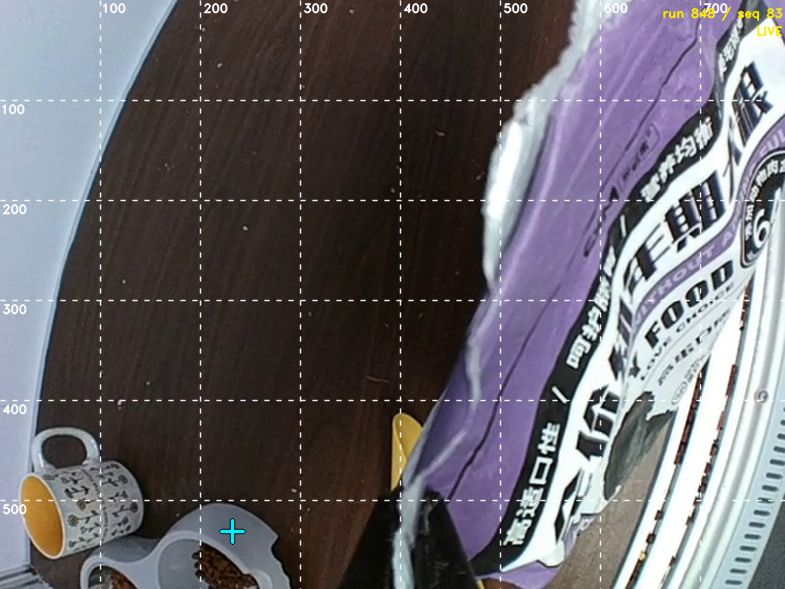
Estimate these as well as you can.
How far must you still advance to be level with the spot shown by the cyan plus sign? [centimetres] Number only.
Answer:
15.6
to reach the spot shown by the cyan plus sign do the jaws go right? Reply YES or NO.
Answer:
NO
